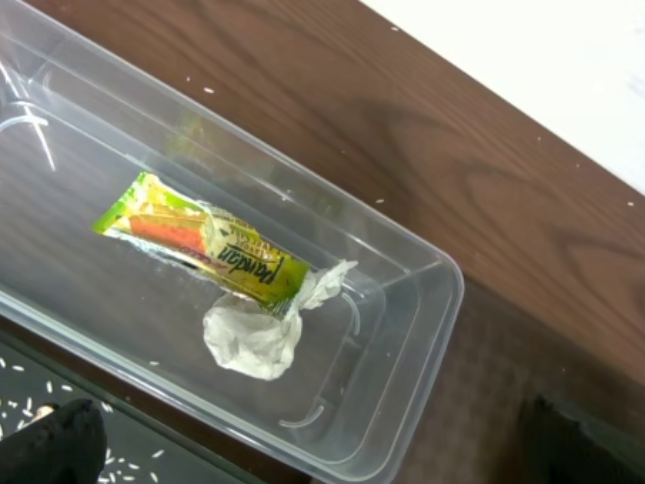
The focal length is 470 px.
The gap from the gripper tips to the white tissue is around 7.6 inches.
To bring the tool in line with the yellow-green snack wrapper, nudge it left.
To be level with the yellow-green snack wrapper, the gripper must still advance 8.0 inches.
